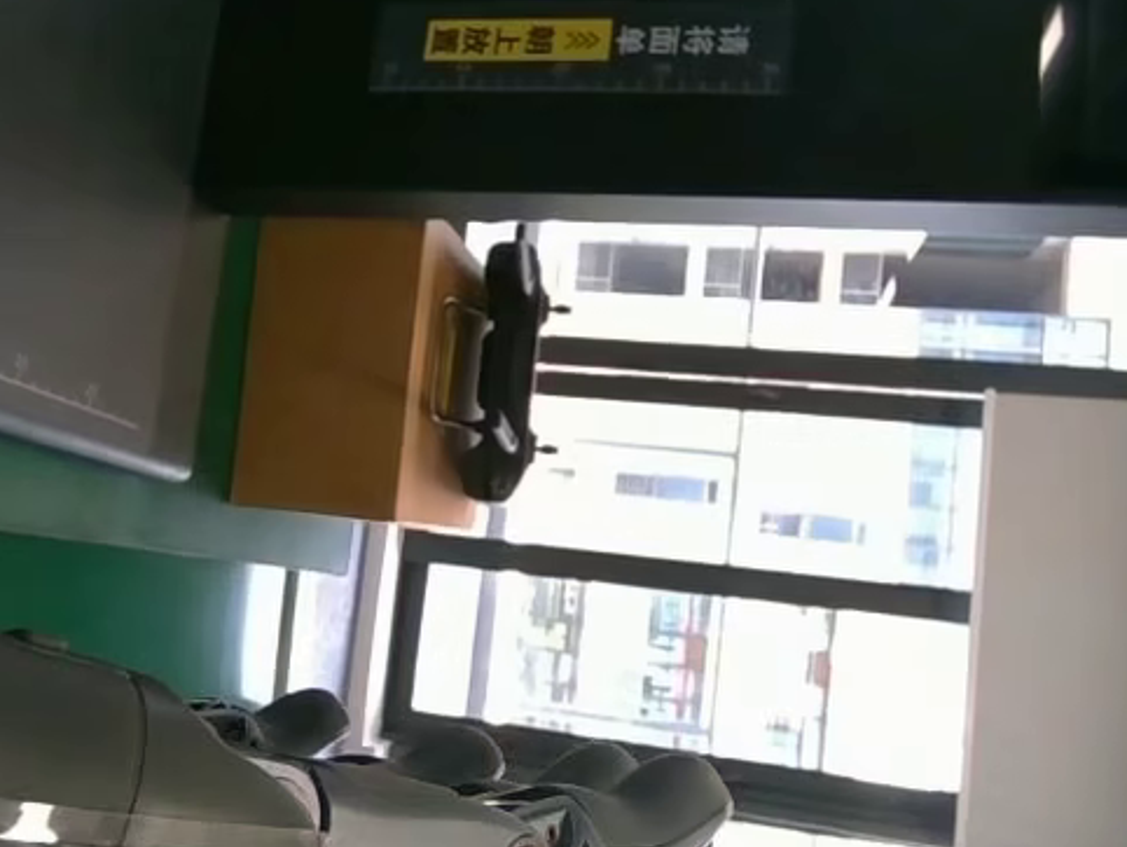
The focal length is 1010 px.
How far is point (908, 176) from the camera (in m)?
0.438
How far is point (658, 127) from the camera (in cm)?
47.1
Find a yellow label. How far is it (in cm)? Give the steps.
Location: (466, 40)
Opposite edges: (426, 40), (611, 40)
Size in pixels = 611 - 426 = 185 px
Physical size ≈ 9.3 cm
Depth = focal length * physical size / size in pixels = 1010 * 9.3 / 185 = 50.8 cm
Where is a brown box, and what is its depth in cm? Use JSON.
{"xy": [342, 455], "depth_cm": 66.9}
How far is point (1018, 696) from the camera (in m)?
2.528
